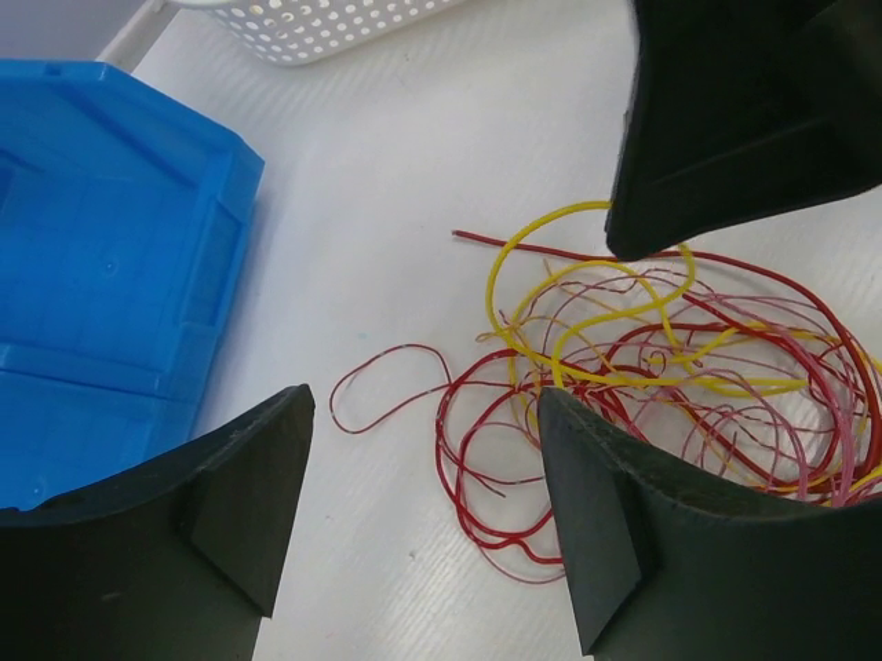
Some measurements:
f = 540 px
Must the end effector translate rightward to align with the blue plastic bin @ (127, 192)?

Nope.

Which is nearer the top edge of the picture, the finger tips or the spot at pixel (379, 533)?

The finger tips.

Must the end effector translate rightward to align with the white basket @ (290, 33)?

Nope.

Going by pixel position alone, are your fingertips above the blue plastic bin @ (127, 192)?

Nope.

